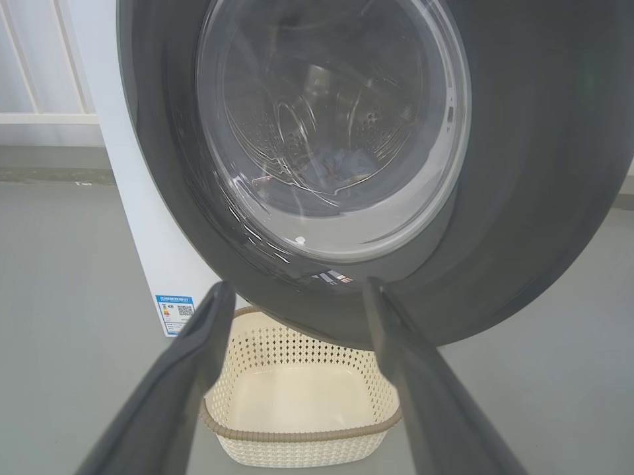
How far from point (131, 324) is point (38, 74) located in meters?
0.841

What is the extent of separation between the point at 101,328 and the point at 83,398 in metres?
0.148

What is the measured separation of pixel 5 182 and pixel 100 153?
335 mm

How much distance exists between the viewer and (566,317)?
0.727 meters

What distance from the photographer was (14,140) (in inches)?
40.95

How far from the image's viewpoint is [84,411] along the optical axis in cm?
49.2

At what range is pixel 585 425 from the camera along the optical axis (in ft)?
1.700

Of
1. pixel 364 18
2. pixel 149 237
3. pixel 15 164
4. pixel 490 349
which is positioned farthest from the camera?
pixel 15 164

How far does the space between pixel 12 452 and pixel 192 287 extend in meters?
0.341

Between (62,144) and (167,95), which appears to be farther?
(62,144)

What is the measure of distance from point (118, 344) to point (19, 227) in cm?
55.2

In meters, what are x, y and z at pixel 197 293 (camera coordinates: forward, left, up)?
(0.540, 0.201, -0.094)

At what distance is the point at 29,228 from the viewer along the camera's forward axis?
0.837m

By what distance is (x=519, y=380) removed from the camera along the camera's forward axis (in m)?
0.586

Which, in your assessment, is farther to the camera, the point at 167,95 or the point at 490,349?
the point at 490,349

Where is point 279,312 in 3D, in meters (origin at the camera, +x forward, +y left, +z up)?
(0.387, 0.046, -0.090)

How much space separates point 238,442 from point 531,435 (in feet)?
1.484

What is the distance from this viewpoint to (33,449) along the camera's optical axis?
44.0 centimetres

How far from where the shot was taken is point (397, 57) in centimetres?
35.7

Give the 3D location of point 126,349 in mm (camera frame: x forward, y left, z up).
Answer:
(590, 356, -210)

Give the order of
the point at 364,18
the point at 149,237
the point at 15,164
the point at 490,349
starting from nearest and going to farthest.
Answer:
the point at 364,18, the point at 149,237, the point at 490,349, the point at 15,164

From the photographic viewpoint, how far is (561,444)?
1.620 feet

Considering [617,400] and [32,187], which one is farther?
[32,187]
